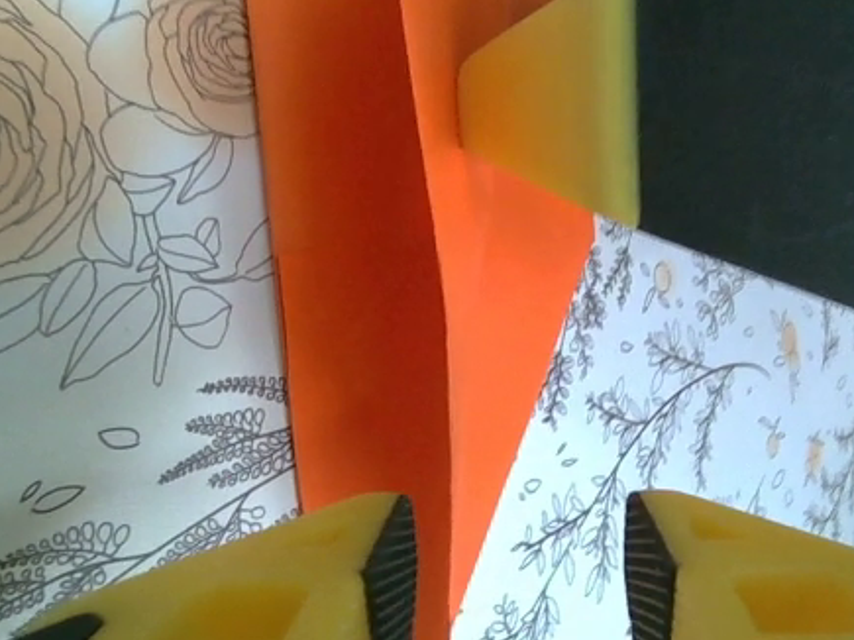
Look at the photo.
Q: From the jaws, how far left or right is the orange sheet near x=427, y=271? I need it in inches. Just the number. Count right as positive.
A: -0.7
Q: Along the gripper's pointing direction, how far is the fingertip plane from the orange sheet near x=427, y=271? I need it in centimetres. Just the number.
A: 6.1
